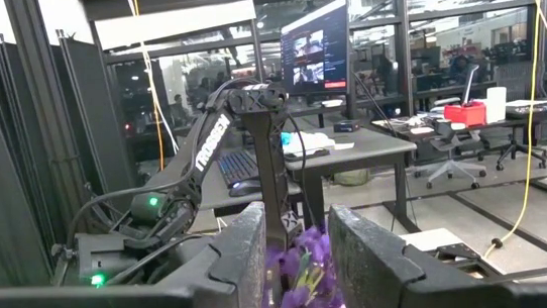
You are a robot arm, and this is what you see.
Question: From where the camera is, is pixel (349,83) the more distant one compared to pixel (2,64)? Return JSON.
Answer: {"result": false}

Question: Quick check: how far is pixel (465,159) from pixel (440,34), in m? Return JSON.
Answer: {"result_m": 1.40}

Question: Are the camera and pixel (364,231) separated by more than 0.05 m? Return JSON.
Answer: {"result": true}

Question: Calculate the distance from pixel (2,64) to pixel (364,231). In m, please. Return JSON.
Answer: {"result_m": 2.73}

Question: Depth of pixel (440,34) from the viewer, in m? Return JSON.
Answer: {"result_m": 3.57}

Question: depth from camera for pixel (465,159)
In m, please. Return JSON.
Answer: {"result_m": 3.63}

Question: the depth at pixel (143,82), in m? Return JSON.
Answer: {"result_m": 3.45}

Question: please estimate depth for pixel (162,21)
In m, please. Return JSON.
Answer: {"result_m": 3.32}

